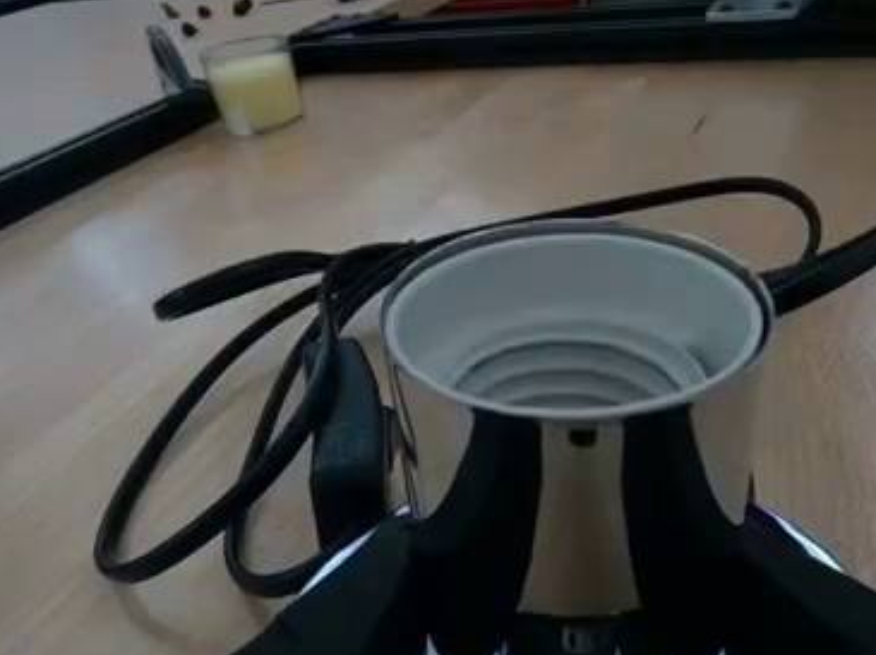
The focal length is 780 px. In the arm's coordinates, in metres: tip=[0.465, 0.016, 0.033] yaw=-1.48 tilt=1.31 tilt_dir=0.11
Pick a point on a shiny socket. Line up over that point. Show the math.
Shiny socket: pixel (572, 435)
Going straight down, the gripper lands at: (571, 555)
Error right in the picture ≈ -0.001 m
Error up in the picture ≈ -0.019 m, after correcting for the viewing angle (in raw pixels, the point is above the landing spot)
Picture right, in the arm's axes = (cos(yaw), sin(yaw)) = (cos(-1.48), sin(-1.48)) = (0.091, -0.996)
Picture up, in the arm's axes = (-sin(yaw), cos(yaw)) = (0.996, 0.091)
Move = error right · picture right + error up · picture up = -0.001 · (0.091, -0.996) + (-0.019) · (0.996, 0.091) = (-0.019, -0.001) m
New position = tip + move = (0.465, 0.016) + (-0.019, -0.001) = (0.446, 0.015) m
Distance to move = √((-0.019)² + (-0.001)²) = 0.019 m
Already lined up (within 0.02 m)? 0.019 < 0.02, so yes
